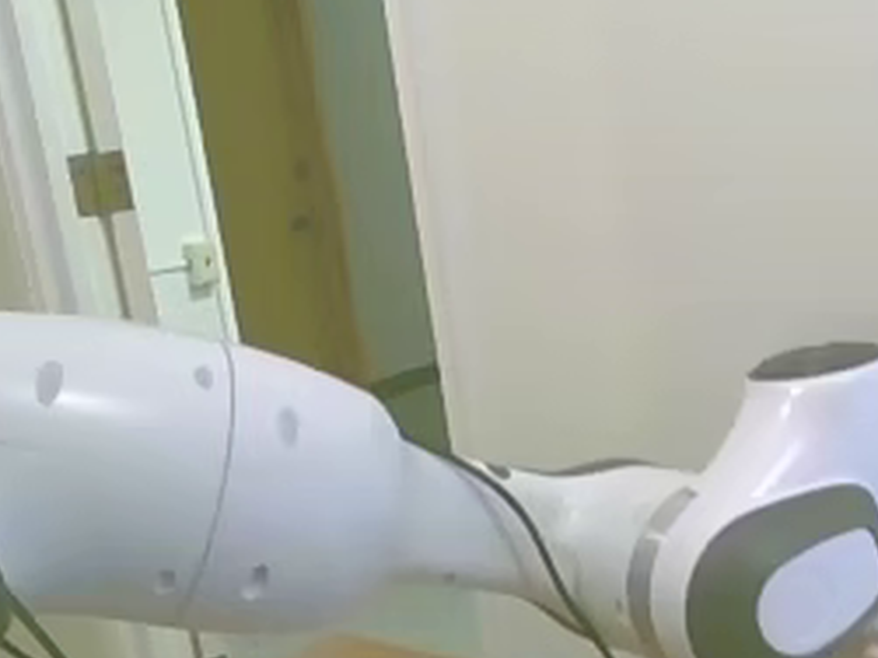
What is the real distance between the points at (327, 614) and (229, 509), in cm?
6.5
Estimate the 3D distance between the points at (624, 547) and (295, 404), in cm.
20.6
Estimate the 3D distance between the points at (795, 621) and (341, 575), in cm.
20.7
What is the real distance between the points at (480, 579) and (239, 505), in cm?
20.9
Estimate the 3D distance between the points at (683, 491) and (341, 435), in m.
0.197
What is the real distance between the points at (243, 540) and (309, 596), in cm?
3.7
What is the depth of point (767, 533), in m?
0.589
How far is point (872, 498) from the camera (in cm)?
61.3
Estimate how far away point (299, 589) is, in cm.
49.0
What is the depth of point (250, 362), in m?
0.487
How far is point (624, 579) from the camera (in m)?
0.634
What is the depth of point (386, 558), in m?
0.520
